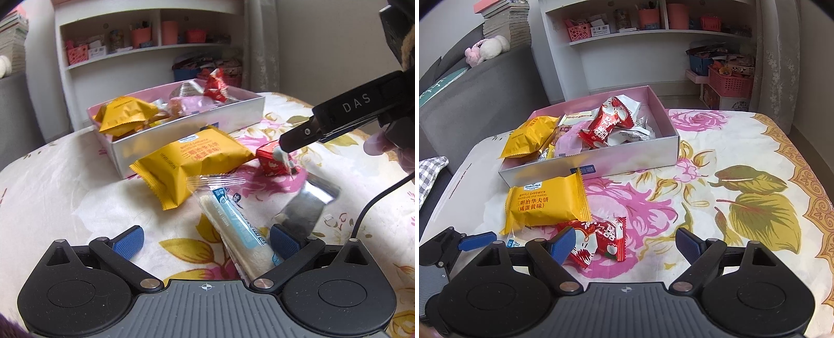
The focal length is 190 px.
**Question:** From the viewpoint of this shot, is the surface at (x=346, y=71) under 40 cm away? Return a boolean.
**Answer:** False

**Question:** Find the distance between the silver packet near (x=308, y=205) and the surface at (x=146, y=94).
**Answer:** 34.7 cm.

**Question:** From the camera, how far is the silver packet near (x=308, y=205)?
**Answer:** 16.9 cm.

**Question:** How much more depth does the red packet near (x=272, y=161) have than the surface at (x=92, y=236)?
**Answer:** 3.8 cm.

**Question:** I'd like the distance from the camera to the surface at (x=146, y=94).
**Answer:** 34.9 cm.

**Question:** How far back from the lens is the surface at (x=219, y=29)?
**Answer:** 97.6 cm.

